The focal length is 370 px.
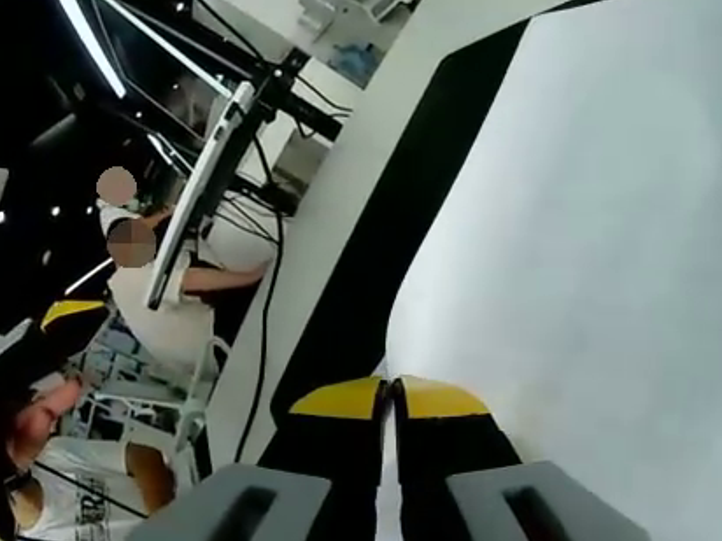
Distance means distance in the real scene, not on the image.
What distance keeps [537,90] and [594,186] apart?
0.226 feet

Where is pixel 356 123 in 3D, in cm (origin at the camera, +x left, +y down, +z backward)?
(0.6, -15.3, -36.5)

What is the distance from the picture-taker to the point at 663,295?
64mm

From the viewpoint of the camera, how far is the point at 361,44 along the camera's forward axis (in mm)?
3237

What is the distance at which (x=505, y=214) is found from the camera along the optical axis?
126mm

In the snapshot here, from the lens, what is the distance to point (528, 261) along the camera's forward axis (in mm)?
108

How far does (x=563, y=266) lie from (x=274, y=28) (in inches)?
171.36

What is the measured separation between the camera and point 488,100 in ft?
0.557

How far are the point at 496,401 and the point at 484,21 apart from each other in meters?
0.256

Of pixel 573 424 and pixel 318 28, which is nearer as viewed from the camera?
pixel 573 424

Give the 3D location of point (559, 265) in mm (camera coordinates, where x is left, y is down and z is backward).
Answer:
(-57, 0, -96)

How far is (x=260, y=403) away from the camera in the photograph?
0.251 m

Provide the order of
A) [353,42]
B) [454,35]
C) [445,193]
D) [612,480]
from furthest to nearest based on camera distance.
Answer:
1. [353,42]
2. [454,35]
3. [445,193]
4. [612,480]

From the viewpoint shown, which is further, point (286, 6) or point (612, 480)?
point (286, 6)

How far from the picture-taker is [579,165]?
0.334 feet

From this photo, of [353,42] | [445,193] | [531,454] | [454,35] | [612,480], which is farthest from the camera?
[353,42]

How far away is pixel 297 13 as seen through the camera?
3389mm

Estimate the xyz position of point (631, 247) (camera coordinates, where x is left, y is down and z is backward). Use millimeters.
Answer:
(-69, -3, -76)

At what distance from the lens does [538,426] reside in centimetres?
8.0

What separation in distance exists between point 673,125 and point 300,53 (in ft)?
14.256

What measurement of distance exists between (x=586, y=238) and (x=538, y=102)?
0.076 metres

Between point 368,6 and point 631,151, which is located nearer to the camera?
point 631,151
